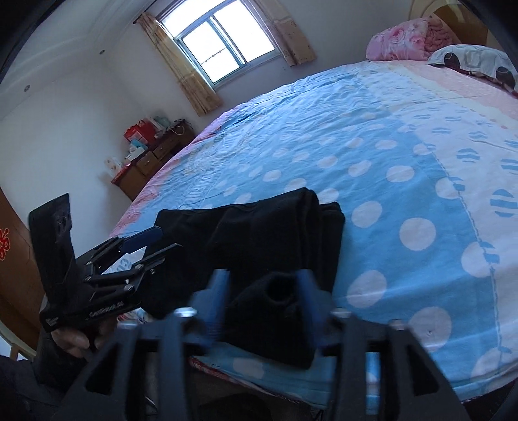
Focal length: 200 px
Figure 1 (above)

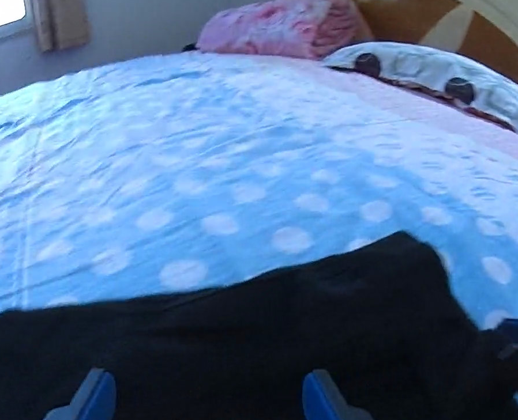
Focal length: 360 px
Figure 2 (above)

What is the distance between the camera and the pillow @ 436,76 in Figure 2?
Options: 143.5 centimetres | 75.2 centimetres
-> 75.2 centimetres
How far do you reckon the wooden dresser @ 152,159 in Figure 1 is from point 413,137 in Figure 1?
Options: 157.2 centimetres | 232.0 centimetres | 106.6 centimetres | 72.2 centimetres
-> 232.0 centimetres
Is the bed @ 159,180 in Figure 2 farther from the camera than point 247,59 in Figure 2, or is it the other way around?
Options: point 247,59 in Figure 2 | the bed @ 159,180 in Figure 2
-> point 247,59 in Figure 2
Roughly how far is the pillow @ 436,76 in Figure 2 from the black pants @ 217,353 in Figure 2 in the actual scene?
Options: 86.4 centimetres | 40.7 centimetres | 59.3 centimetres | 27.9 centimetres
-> 86.4 centimetres
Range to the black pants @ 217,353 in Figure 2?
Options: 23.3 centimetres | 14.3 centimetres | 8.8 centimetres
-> 14.3 centimetres
